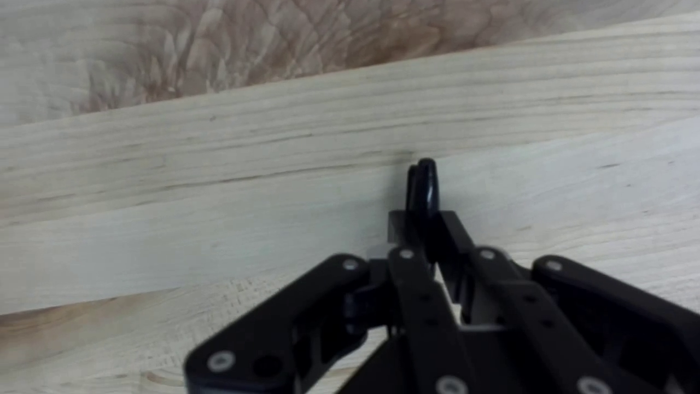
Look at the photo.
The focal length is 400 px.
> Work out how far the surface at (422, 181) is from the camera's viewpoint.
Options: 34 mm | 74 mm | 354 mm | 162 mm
162 mm
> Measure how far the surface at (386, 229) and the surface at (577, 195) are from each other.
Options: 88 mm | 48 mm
88 mm
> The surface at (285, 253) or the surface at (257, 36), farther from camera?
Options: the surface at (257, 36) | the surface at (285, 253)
the surface at (285, 253)
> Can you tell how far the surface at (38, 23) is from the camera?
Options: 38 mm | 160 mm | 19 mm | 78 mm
160 mm
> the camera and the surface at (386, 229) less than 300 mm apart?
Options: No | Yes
Yes
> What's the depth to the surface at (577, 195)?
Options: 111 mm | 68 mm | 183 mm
183 mm
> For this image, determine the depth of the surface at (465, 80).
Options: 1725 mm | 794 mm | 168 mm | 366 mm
168 mm
